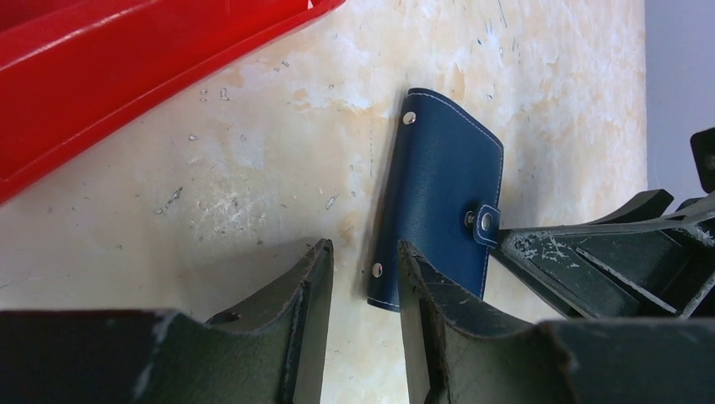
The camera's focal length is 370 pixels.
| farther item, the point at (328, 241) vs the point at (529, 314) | the point at (529, 314) |
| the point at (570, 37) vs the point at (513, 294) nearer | the point at (513, 294) |
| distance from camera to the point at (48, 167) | 7 cm |
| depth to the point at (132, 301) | 11 cm |
